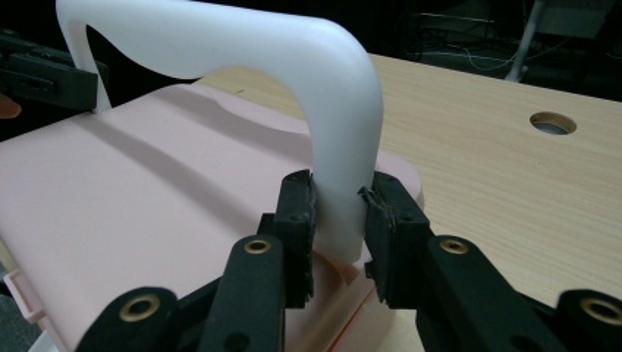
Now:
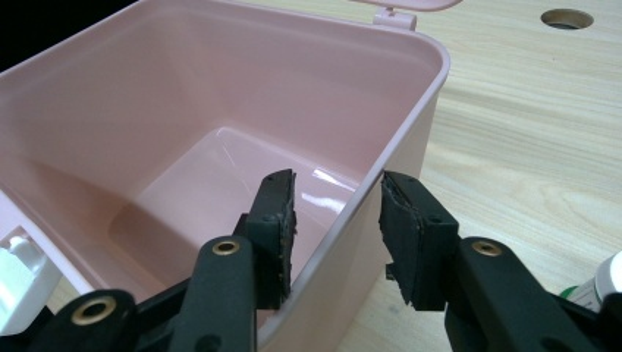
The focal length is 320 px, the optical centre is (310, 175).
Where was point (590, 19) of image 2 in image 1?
[574, 125]
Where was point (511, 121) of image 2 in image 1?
[496, 224]
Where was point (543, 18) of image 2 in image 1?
[533, 118]
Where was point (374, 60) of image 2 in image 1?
hidden
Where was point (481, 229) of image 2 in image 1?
hidden
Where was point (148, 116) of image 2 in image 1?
hidden
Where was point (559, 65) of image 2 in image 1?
[543, 170]
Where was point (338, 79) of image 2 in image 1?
hidden
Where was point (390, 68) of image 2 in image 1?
hidden
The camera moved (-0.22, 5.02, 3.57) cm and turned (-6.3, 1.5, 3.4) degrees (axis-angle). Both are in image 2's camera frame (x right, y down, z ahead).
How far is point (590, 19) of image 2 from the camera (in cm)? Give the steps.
In image 1: (574, 125)
Lens distortion: small
With the camera's turn undone = (574, 125) rotated by (6.3, -1.5, -3.4) degrees = (562, 74)
Parallax in y = 74 - 19 = 55 px
Pixels from centre = 74 - 175 = -101 px
Depth = (focal length * move down - pixels from centre * move ahead) / parallax = (320 * 5.02 - (-101) * 3.57) / 55 = (1606.4 - (-360.57)) / 55 = 1966.97 / 55 = 35.8 cm
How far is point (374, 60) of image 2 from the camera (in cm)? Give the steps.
In image 1: hidden, so can't triangulate
Depth by eye: about 17.7 cm
